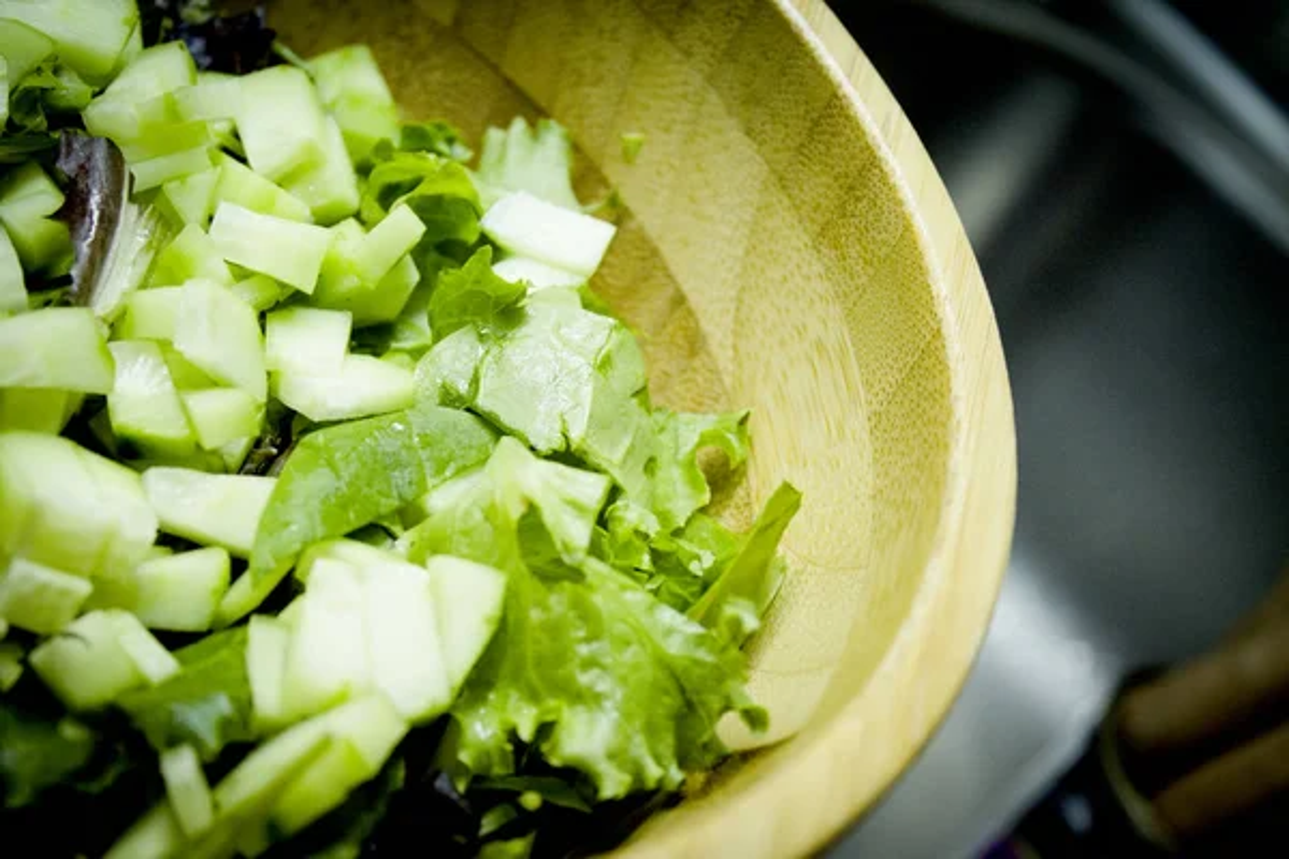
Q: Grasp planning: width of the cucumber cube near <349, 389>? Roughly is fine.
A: 11 millimetres
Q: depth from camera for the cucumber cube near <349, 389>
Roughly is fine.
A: 265 millimetres
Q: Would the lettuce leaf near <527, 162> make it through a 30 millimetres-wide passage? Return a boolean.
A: true
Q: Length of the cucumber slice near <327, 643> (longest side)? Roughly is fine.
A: 23 millimetres
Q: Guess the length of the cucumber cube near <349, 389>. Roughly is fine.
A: 24 millimetres
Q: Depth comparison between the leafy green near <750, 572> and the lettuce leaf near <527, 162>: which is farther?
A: the lettuce leaf
